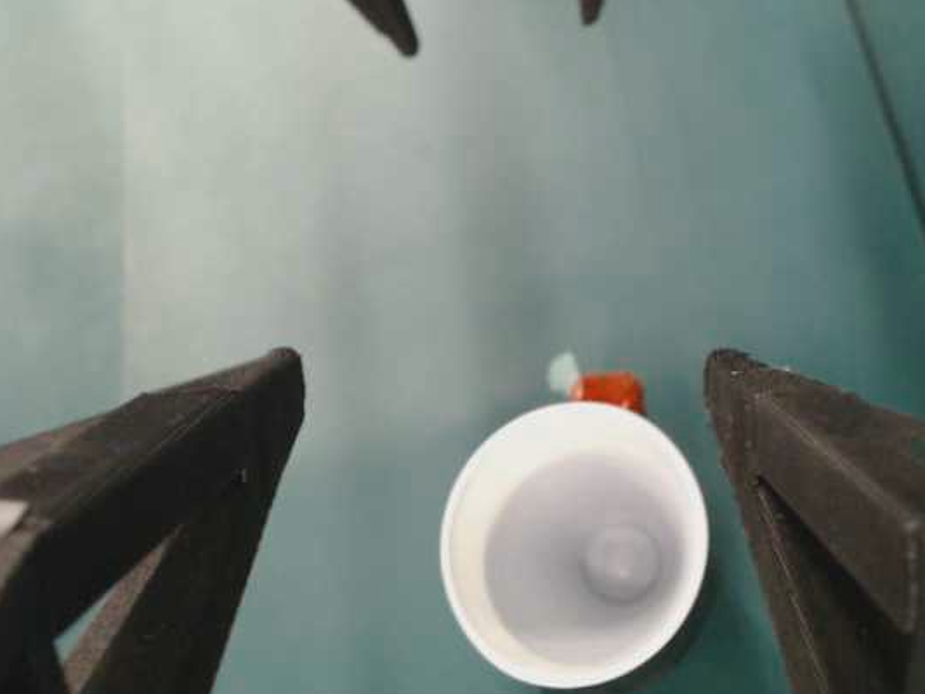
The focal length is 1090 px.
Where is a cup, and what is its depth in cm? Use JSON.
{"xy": [575, 543], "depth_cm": 38.7}
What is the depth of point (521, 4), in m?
0.51
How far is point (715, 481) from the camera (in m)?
0.40
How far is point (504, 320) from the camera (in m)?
0.44
